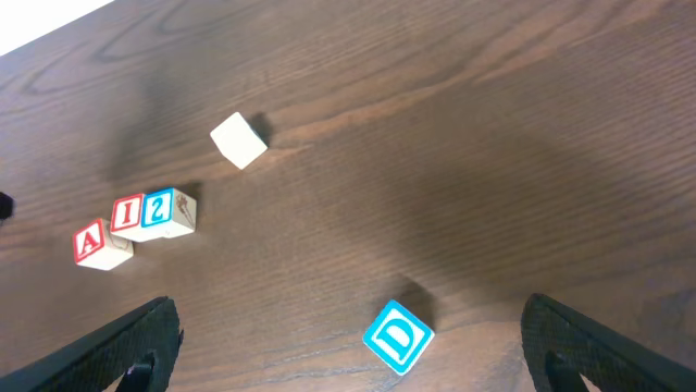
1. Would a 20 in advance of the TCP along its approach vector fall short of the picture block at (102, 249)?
no
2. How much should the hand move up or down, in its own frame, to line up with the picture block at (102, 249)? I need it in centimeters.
Move 8.8 cm down.
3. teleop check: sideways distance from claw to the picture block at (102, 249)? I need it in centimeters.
19.8 cm to the left or so.
